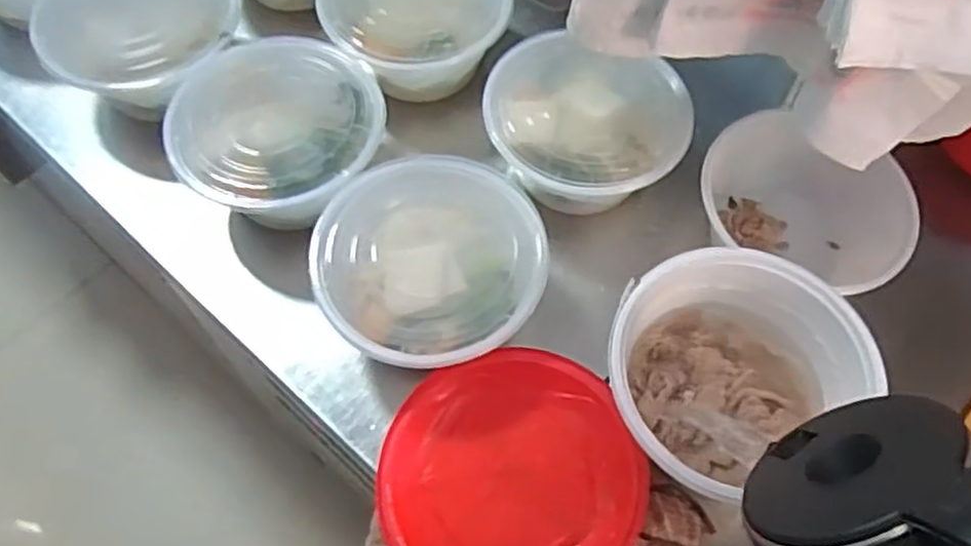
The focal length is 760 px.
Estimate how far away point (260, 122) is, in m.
0.576
